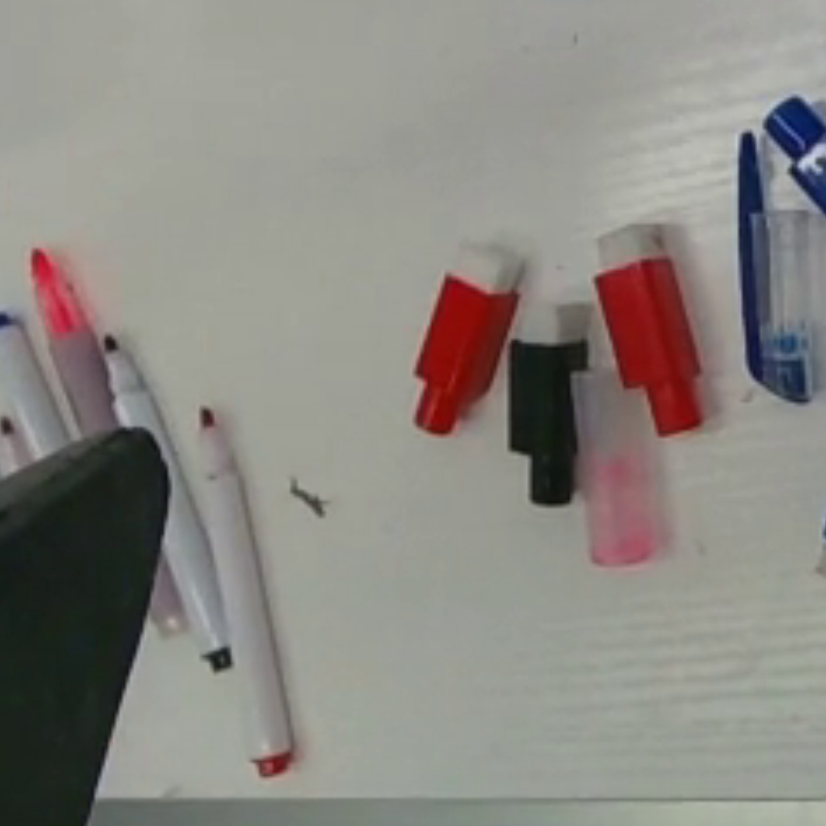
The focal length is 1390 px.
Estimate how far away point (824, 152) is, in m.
0.244
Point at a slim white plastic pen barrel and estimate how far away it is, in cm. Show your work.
Pixel: (260, 680)
Endpoints: (205, 407), (278, 774)
Span in pixels = √((278 - 205)² + (774 - 407)²) = 374 px
True span ≈ 8.9 cm
Distance from the camera = focal length × true span / span in pixels = 1390 × 8.9 / 374 = 33.1 cm
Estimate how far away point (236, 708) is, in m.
0.335
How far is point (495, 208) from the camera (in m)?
0.292
